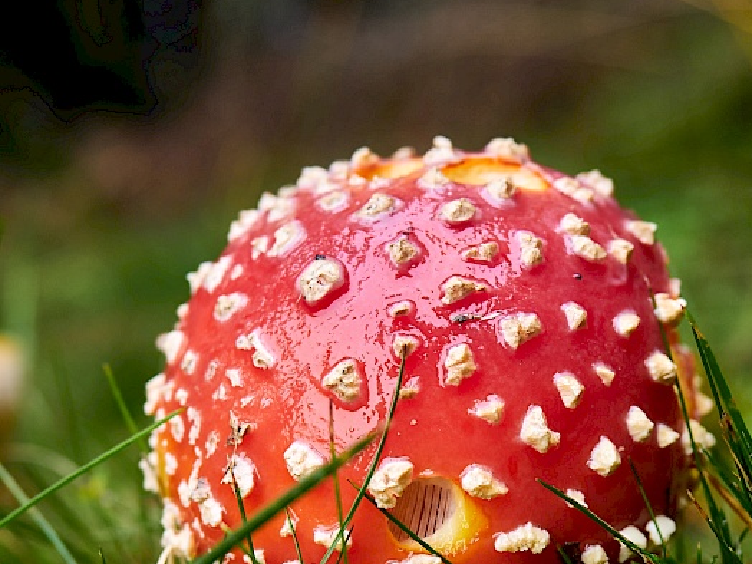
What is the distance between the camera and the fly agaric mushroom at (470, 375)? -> Around 17.6 centimeters.
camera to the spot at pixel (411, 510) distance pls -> Maybe 18.4 centimeters.
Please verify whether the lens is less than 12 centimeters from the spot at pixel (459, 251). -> No.
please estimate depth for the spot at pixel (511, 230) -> The camera is 18.6 centimeters from the spot at pixel (511, 230).
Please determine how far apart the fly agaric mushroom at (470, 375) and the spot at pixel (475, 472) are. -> Estimated: 1.2 centimeters.
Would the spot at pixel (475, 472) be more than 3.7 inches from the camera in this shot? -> Yes.
